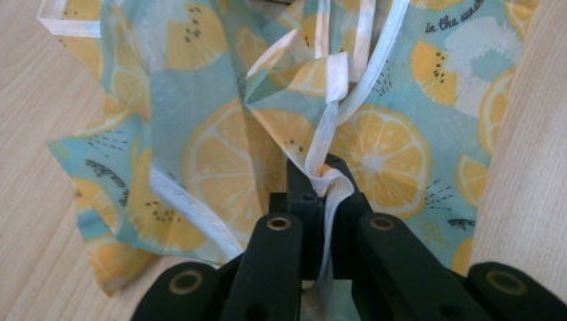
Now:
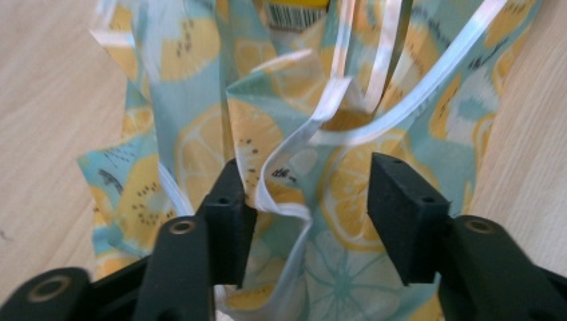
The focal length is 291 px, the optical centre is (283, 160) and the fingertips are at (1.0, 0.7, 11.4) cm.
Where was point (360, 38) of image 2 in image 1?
[341, 3]
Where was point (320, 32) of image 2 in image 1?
[303, 2]
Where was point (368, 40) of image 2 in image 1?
[349, 6]
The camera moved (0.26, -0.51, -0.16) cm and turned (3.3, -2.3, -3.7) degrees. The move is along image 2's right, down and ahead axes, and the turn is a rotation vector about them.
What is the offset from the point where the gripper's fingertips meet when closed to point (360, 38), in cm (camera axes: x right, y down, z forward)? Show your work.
In image 1: (341, 3)
Lens distortion: small
Without the rotation = (341, 3) rotated by (-3.3, 2.3, 3.7) degrees = (361, 27)
Parallax in y = 27 − 38 = -11 px
Pixels from centre = 27 − 160 = -133 px
Depth = (focal length × move down − pixels from centre × move ahead) / parallax = (291 × (-0.51) − (-133) × (-0.16)) / (-11) = (-148.41 − 21.28) / (-11) = -169.69 / (-11) = 15.4 cm
Right of the camera = (x − centre x) × depth / focal length = (360 − 283) × 15.4 / 291 = 4.1 cm
Down from the camera = (y − centre y) × depth / focal length = (38 − 160) × 15.4 / 291 = -6.5 cm
From the fingertips = (right, down, depth) − fingertips = (4.1, -6.5, 15.4) − (1.0, 0.7, 11.4) = (3.1, -7.2, 4.0) cm
Between the fingers? no
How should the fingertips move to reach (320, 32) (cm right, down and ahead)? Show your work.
In image 1: (303, 2)
Lens distortion: small
Without the rotation = (303, 2) rotated by (-3.3, 2.3, 3.7) degrees = (323, 24)
Parallax in y = 24 − 32 = -8 px, too small to triangulate
Depth ≈ 16.4 cm
Right of the camera = (x − centre x) × depth / focal length = (320 − 283) × 16.4 / 291 = 2.1 cm
Down from the camera = (y − centre y) × depth / focal length = (32 − 160) × 16.4 / 291 = -7.2 cm
From the fingertips = (right, down, depth) − fingertips = (2.1, -7.2, 16.4) − (1.0, 0.7, 11.4) = (1.1, -7.9, 5.0) cm
Between the fingers? no
